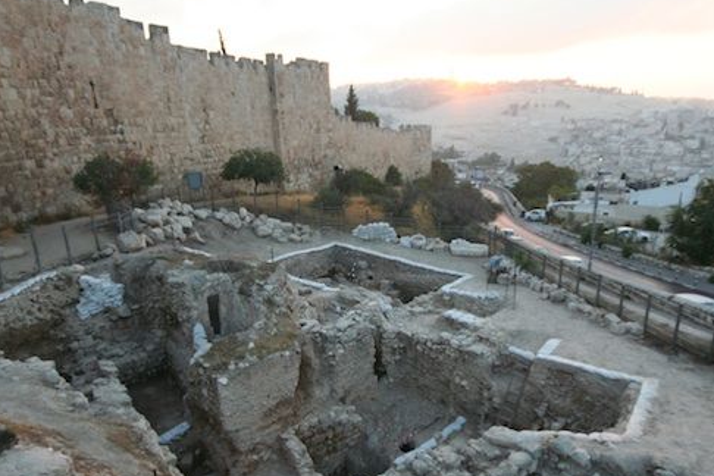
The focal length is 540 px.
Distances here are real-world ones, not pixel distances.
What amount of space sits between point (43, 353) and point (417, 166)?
3543 cm

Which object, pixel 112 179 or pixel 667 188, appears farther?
pixel 667 188

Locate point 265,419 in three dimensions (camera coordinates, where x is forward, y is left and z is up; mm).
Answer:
(9594, 1663, -3306)

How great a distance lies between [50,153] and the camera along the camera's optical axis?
17.7 metres

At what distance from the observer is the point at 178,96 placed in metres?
23.2

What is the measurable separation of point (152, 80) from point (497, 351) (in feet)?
57.2

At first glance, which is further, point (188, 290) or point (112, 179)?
point (112, 179)

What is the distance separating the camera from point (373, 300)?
1352 cm

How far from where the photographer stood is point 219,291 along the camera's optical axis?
1186 centimetres

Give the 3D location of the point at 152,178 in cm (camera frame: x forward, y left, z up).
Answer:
(1800, 658, 184)

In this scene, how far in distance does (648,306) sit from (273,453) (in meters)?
8.50

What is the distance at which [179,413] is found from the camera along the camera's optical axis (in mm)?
11843

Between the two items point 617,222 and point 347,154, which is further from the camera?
point 617,222

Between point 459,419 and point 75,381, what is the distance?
332 inches

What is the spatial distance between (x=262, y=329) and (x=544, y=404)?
574cm

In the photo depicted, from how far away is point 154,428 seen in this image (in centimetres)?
1124

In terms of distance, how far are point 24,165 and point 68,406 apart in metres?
11.5

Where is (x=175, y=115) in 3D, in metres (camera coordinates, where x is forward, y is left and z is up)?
(23.08, 7.37, 4.89)

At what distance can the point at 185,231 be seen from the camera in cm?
1760

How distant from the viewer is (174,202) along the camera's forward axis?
19960 millimetres

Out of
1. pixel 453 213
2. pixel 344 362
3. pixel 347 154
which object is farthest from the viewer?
pixel 347 154

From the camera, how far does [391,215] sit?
25.1m

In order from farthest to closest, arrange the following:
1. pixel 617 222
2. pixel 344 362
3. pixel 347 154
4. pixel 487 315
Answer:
1. pixel 617 222
2. pixel 347 154
3. pixel 487 315
4. pixel 344 362
